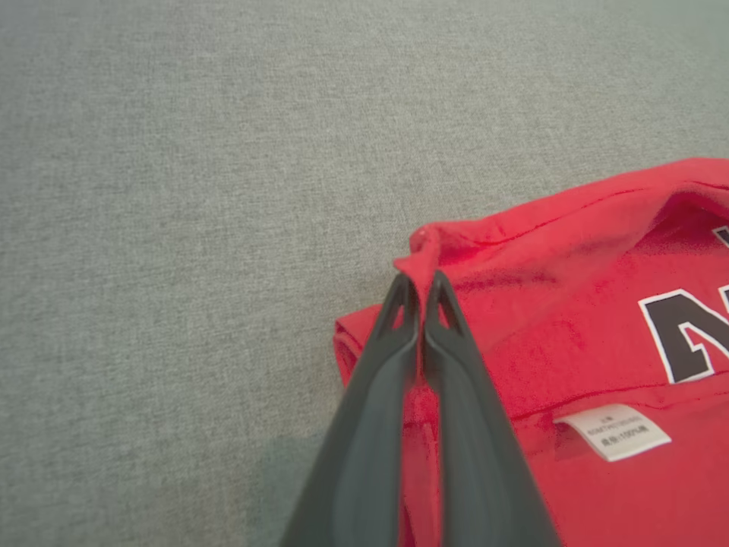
**Under 9 cm from the camera, the point at column 0, row 340? Reply YES or NO.**
NO.

**State how much farther from the camera the point at column 646, row 155 is than the point at column 36, row 326. Tell me briefly.**
Estimated 6.3 cm.

**For this image, is the point at column 638, row 307 less than 10 cm away from the camera? Reply YES or NO.**
NO.

**what is distance of the point at column 14, row 82 to the camera
Answer in a sentence.**
Its depth is about 17.9 cm.

**What is the Euclidean distance between the point at column 108, row 188 and the point at column 14, row 82? Answer in a sentence.**
I get 8.1 cm.

**Estimate the true distance between the point at column 646, row 155 and the point at column 36, row 326. Tell me briefly.**
31.1 cm

**is the point at column 646, row 325 further away than 30 cm from cam
Reply YES or NO.**
NO.

**Depth of the point at column 108, row 188 from the viewer? Answer in a sentence.**
The depth is 16.2 cm.

